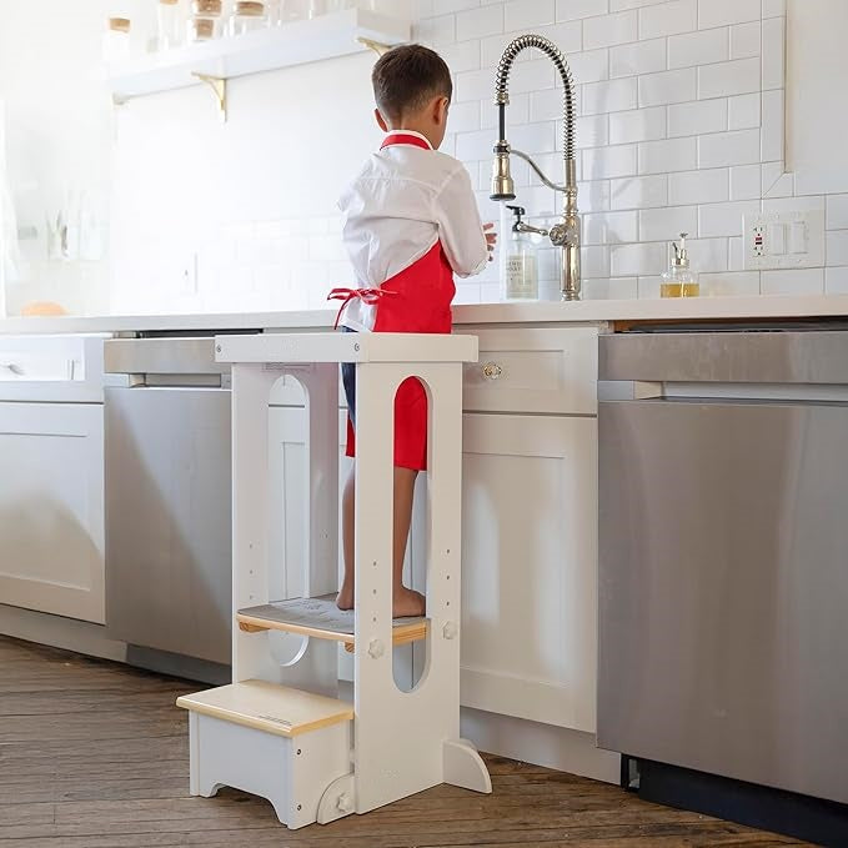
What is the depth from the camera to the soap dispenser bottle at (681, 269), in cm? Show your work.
Opposite edges: (680, 233), (680, 298)
Actual span parallel to the image plane: about 14.0 cm
Span in pixels = 298 - 233 = 65 px
Focal length: about 1270 px
Distance = focal length * actual span / span in pixels = 1270 * 14.0 / 65 = 273.5 cm
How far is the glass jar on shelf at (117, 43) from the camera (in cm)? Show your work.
Opposite edges: (118, 16), (117, 64)
Actual span parallel to the image plane: about 14.7 cm
Span in pixels = sqrt((118 - 117)^2 + (64 - 16)^2) = 48 px
Distance = focal length * actual span / span in pixels = 1270 * 14.7 / 48 = 388.9 cm
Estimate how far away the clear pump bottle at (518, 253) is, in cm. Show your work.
Opposite edges: (509, 205), (509, 300)
Actual span parallel to the image plane: about 22.0 cm
Span in pixels = 300 - 205 = 95 px
Distance = focal length * actual span / span in pixels = 1270 * 22.0 / 95 = 294.1 cm
